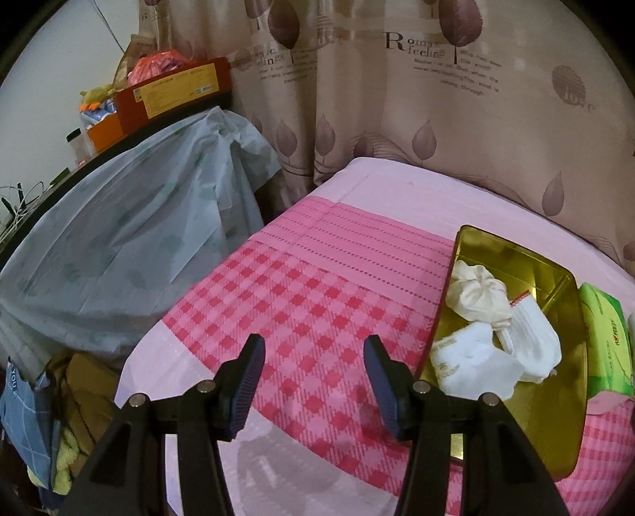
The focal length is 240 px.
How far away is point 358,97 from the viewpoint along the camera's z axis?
40.9 cm

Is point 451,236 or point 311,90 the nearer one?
point 451,236

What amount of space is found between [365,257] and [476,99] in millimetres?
355

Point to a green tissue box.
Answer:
[607,341]

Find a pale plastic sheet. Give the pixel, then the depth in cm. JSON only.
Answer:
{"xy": [119, 246], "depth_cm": 49.0}

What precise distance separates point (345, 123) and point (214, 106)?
0.431 metres

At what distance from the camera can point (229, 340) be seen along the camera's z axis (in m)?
0.225

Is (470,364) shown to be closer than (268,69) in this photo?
Yes

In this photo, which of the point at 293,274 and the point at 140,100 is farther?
the point at 140,100

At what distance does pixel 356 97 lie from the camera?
40.8cm

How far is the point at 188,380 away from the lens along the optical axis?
0.644 ft

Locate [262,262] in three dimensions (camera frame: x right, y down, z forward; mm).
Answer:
(-64, -11, 298)

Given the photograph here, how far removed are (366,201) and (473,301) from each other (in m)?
0.248

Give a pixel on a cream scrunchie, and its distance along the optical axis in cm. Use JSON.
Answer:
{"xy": [480, 294], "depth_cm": 17.4}

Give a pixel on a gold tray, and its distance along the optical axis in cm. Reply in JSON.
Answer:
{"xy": [512, 258], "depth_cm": 22.2}

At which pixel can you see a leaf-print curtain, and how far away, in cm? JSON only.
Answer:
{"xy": [437, 99], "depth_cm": 32.4}

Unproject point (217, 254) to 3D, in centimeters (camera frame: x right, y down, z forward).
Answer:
(-28.2, -5.0, 67.4)

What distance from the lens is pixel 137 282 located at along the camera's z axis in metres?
0.545

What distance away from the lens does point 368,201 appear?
1.220ft

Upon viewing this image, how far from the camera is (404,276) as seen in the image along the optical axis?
26.1cm

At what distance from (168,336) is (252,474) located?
0.171 m

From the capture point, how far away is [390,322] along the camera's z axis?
224mm
